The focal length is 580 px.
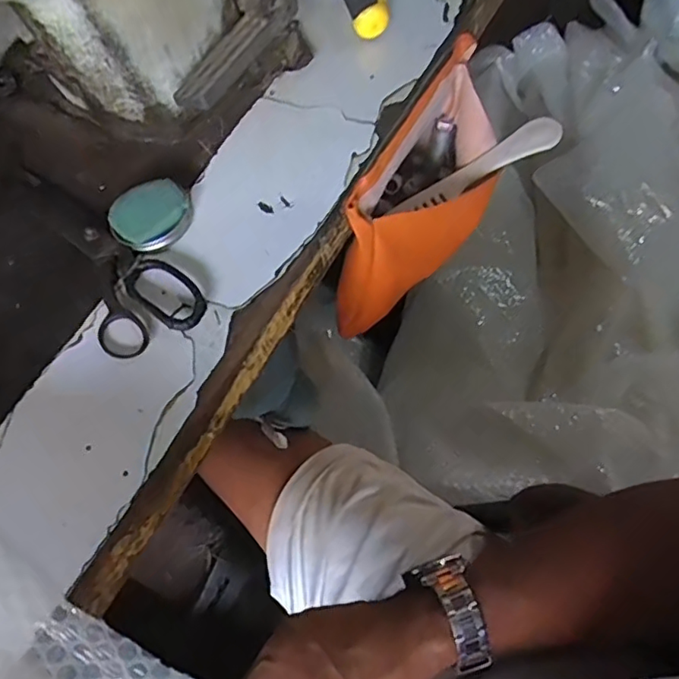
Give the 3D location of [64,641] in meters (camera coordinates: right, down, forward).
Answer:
(-0.143, 0.158, 0.302)

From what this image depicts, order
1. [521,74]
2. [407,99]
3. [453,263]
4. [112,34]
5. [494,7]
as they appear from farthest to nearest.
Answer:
[521,74] > [453,263] > [494,7] > [407,99] > [112,34]

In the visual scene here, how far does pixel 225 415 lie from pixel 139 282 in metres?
0.107

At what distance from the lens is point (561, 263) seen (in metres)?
0.911

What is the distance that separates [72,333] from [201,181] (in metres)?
0.138

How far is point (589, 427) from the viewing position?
77.4 cm

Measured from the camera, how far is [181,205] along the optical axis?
387 millimetres

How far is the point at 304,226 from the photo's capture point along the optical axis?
1.298ft

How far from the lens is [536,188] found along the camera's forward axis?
94.1 centimetres

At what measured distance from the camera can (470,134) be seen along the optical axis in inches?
20.26

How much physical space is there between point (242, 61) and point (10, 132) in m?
0.192

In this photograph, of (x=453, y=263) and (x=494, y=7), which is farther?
(x=453, y=263)

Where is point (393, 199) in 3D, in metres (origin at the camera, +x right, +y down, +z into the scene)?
(0.051, -0.131, 0.542)

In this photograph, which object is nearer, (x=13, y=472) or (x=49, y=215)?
(x=13, y=472)

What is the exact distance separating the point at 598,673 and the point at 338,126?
408mm

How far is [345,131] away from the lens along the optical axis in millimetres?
430

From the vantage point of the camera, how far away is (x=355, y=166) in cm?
41.5

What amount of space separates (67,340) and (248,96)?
0.230 m

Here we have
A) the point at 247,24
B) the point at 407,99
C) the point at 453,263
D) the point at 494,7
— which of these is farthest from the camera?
the point at 453,263

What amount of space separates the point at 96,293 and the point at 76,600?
184mm

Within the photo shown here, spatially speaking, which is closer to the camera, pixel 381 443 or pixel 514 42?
pixel 381 443

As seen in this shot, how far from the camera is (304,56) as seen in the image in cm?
44.9

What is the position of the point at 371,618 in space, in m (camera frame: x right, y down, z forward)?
(0.018, 0.159, 0.329)
